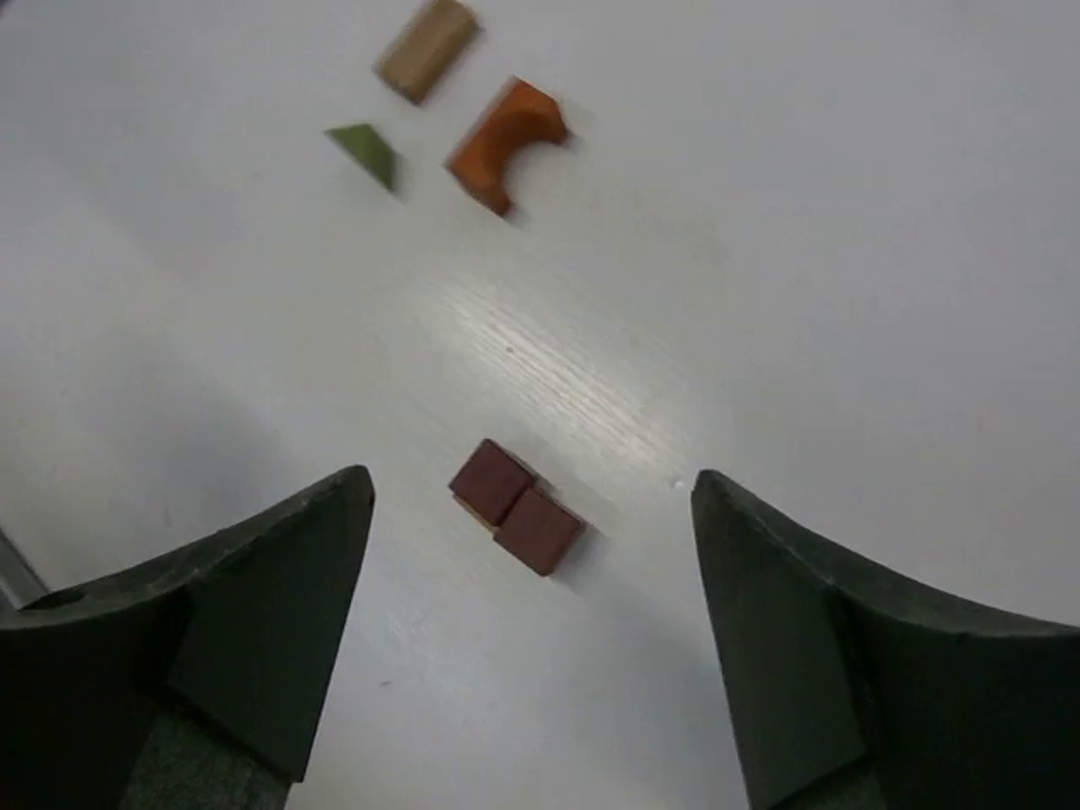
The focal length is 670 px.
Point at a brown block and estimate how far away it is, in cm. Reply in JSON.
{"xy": [523, 117], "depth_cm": 34.2}
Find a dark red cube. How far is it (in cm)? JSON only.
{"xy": [537, 532], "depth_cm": 29.6}
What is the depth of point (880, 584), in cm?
8.3
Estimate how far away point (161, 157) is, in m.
0.434
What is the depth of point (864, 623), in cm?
6.8
